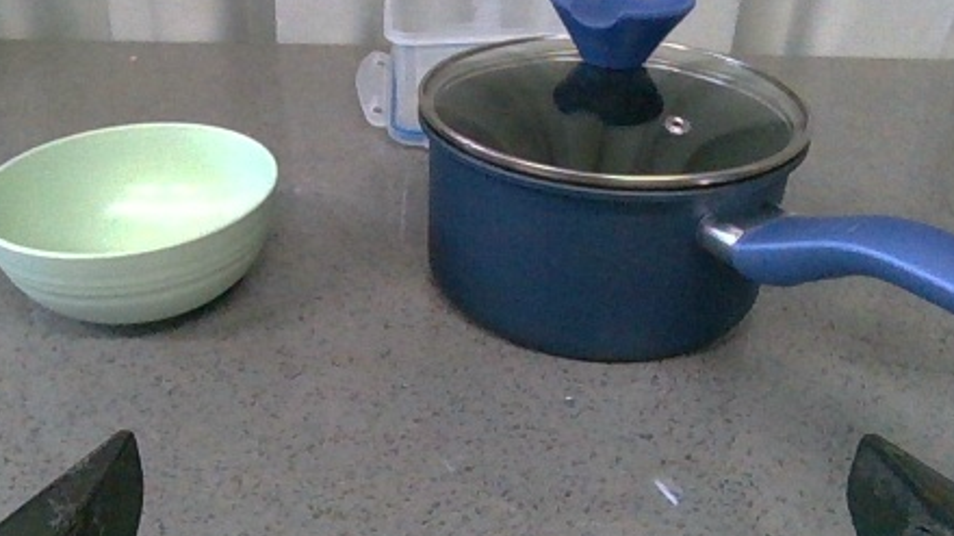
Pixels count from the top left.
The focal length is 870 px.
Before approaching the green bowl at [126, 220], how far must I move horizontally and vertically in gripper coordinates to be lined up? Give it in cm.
Left 15.1 cm, down 13.1 cm

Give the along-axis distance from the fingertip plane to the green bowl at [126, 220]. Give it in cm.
About 31.4 cm

